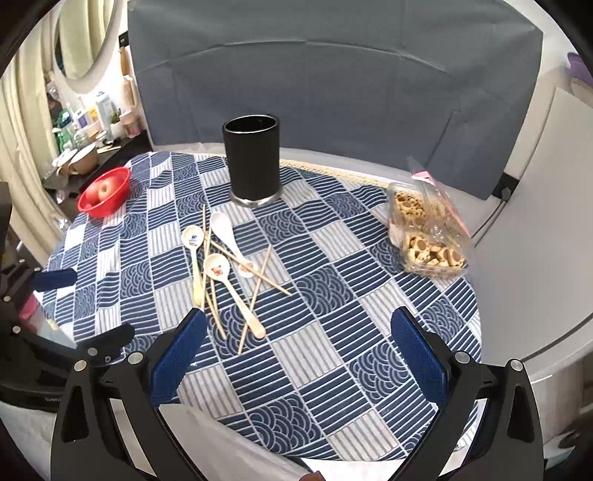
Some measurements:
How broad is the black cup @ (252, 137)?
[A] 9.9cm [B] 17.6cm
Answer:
[A]
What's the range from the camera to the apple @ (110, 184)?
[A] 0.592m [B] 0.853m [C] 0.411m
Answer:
[C]
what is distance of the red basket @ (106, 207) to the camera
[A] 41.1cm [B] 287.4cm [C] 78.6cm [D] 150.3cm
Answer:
[A]
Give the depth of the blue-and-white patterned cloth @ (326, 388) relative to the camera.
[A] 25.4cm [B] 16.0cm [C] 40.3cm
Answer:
[A]
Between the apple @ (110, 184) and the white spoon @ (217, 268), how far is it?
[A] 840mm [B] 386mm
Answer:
[B]
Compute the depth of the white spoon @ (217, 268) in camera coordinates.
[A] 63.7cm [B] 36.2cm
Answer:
[B]
